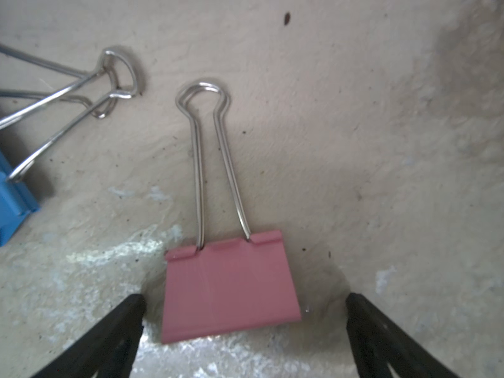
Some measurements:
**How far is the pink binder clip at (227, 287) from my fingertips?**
1.8 centimeters

